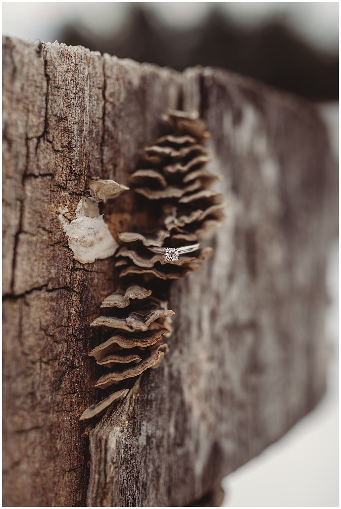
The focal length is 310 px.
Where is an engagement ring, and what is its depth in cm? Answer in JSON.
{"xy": [176, 251], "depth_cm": 12.9}
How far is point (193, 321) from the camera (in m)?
0.170
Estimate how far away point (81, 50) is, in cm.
13.4
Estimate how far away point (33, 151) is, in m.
0.127
